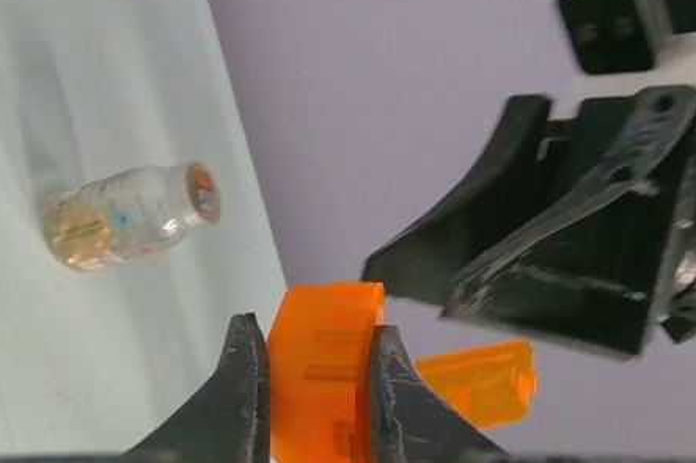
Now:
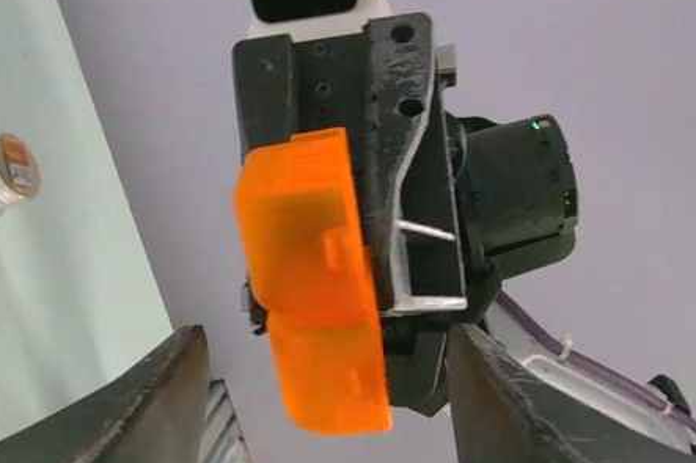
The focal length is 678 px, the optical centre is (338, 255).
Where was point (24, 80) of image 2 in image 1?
[194, 113]
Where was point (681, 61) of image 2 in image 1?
out of view
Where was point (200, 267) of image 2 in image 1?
hidden
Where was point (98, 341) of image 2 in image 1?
hidden
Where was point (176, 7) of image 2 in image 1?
[331, 45]
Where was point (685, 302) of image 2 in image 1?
out of view
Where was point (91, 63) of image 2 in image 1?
[248, 98]
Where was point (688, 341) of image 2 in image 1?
out of view
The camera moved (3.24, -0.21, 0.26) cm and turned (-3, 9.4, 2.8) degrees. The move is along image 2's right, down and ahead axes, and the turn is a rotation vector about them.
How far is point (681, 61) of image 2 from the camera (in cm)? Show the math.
Same point in image 1: out of view, so can't triangulate
Estimated depth ≈ 70.5 cm
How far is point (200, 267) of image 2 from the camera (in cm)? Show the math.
Same point in image 1: hidden, so can't triangulate
Estimated depth ≈ 80.1 cm
